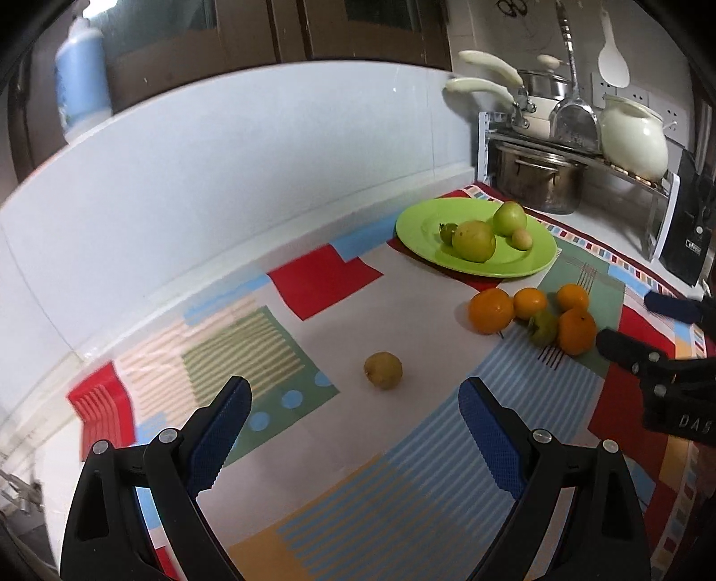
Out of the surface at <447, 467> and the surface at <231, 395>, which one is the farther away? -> surface at <447, 467>
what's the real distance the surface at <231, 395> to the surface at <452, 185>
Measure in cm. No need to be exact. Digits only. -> 49
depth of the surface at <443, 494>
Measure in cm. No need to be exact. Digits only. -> 13
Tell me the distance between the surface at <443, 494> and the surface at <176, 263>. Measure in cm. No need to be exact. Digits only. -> 31
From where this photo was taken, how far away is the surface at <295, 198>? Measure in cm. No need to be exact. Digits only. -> 30
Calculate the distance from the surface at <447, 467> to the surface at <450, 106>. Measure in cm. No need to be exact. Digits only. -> 53
